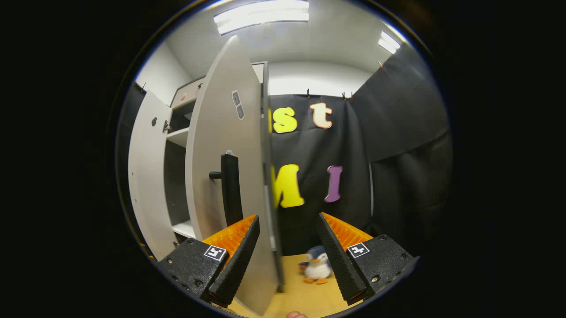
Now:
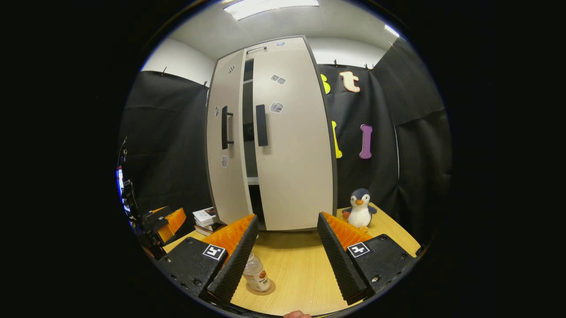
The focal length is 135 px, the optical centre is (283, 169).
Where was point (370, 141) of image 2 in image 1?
[339, 182]
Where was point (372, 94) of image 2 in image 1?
[346, 128]
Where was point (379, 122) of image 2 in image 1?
[351, 160]
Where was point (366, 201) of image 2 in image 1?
[323, 260]
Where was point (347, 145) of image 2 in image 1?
[310, 191]
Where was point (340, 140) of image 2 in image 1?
[302, 186]
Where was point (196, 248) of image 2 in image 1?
on the gripper
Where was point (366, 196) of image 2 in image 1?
[323, 256]
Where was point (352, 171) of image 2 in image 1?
[315, 217]
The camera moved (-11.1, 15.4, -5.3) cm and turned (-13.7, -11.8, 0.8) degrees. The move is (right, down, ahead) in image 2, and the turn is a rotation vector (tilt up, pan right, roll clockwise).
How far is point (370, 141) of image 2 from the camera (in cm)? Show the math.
Same point in image 1: (339, 182)
Lens distortion: too large to triangulate
Depth by eye ≈ 85.4 cm
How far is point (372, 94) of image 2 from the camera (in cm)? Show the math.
Same point in image 1: (346, 128)
Lens distortion: too large to triangulate
Depth by eye ≈ 77.4 cm
